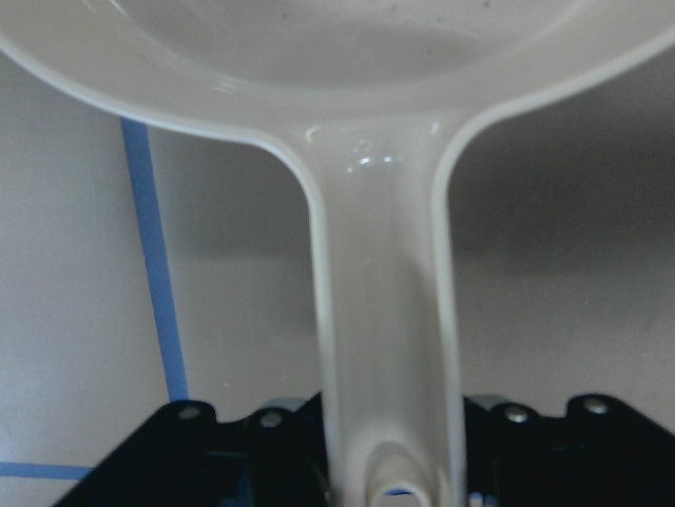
Input: how far away is the spot at (280,374) from the camera in this shot
Output: About 228 millimeters
Input: Need to know the nearer one: the spot at (622,58) or the spot at (335,115).
Output: The spot at (622,58)
Input: Depth reading at the spot at (5,357)?
Output: About 233 millimeters
Input: which is nearer, the spot at (585,127) or the spot at (267,289)
Output: The spot at (585,127)
